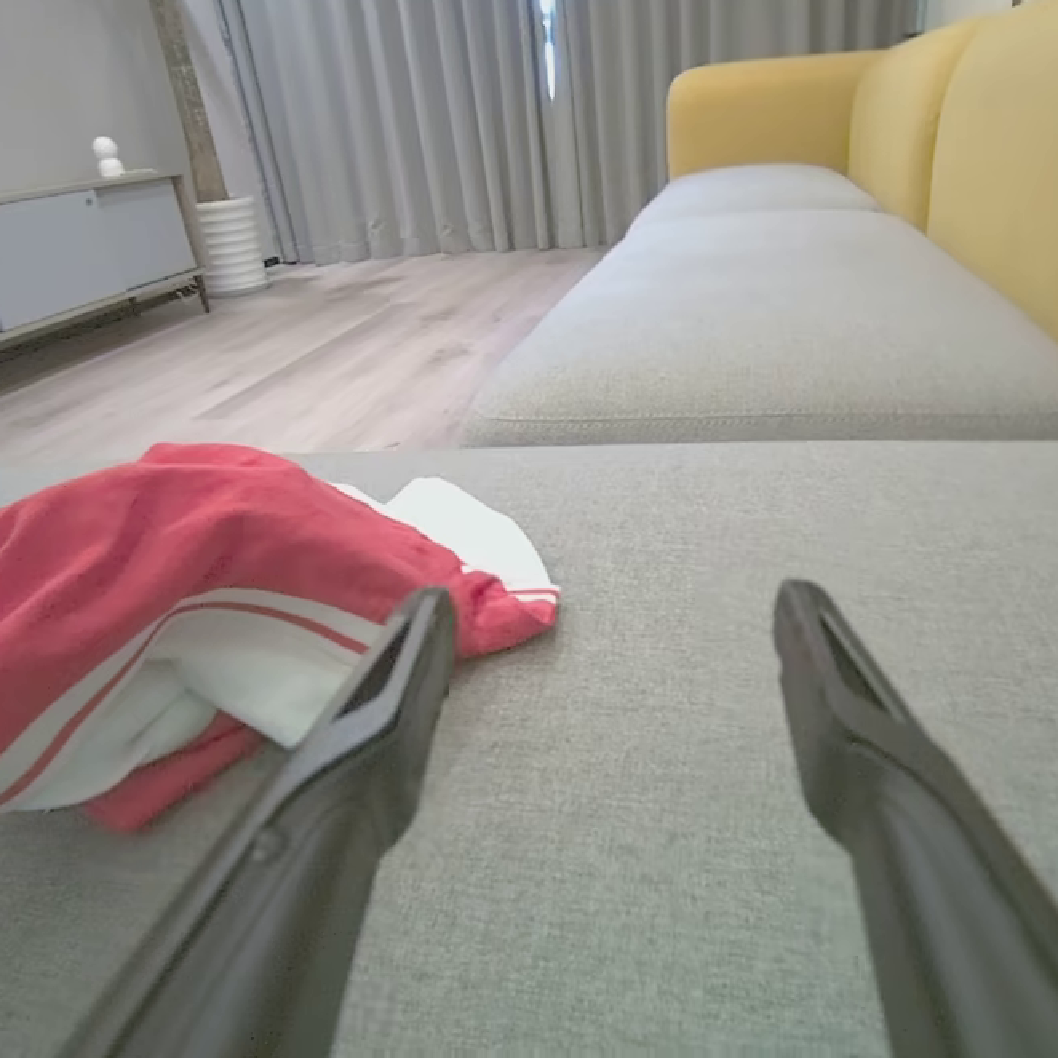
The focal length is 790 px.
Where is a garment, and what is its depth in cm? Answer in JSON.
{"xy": [130, 628], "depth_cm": 20.6}
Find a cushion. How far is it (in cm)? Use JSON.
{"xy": [775, 325], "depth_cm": 74.4}
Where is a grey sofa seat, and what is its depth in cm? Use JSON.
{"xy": [612, 911], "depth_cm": 20.0}
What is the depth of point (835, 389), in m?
0.641
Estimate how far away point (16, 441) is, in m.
1.816
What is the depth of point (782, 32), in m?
3.179
